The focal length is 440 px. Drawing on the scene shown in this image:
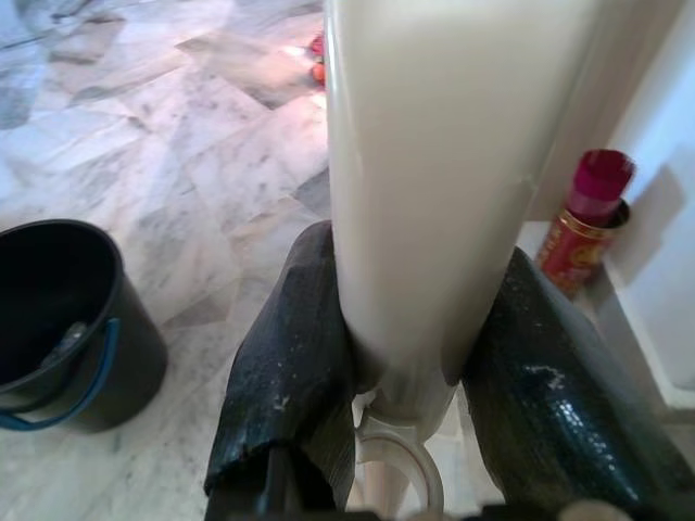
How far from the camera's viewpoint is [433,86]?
66 mm

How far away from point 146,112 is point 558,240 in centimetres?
120.9

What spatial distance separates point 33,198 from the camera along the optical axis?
112.5 centimetres

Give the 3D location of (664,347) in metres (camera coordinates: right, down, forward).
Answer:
(0.510, 0.149, 0.706)

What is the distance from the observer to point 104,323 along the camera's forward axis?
22.83 inches

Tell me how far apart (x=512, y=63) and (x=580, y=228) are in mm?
756

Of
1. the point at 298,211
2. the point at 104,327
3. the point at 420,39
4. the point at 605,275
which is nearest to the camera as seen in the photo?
the point at 420,39

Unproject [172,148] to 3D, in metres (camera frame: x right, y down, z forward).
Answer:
(-0.489, -0.300, 1.226)

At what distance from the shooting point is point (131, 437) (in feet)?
2.543

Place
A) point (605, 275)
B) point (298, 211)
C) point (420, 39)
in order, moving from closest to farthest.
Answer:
point (420, 39) → point (605, 275) → point (298, 211)

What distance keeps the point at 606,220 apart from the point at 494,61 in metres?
0.752

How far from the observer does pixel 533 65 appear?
0.206 ft

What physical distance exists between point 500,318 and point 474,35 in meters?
0.040

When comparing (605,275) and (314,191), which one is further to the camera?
(314,191)

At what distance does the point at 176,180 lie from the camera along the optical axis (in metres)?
1.142

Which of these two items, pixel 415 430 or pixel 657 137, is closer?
pixel 415 430

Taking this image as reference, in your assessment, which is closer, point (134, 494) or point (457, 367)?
point (457, 367)

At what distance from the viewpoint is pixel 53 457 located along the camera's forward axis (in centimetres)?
76.0

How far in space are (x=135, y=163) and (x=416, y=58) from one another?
129.2cm

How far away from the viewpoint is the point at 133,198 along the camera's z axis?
3.638 feet

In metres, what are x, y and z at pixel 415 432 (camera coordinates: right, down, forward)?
(0.012, 0.031, 0.078)

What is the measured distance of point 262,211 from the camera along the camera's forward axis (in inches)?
41.71
